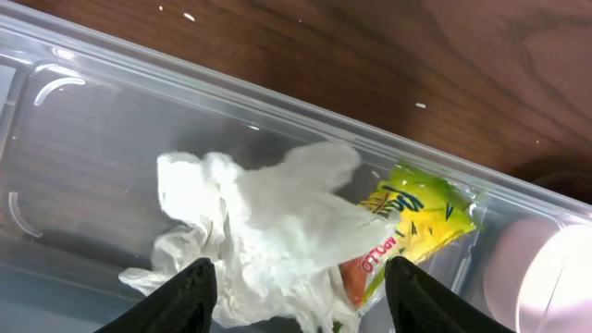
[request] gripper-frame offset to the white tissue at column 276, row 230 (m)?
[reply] left by 0.010 meters, then down by 0.021 meters, then forward by 0.049 meters
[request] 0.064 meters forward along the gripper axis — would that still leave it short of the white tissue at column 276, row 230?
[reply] no
